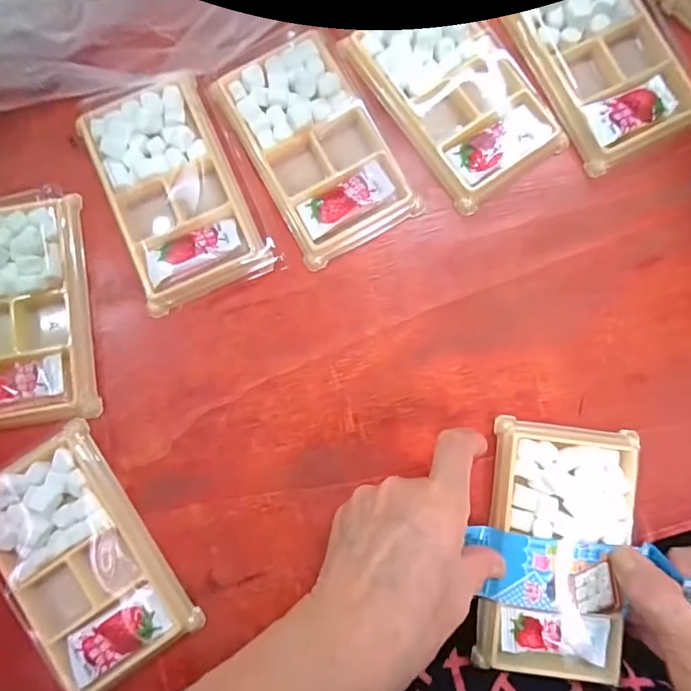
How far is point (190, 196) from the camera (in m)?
0.27
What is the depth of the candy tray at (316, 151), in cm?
28.6
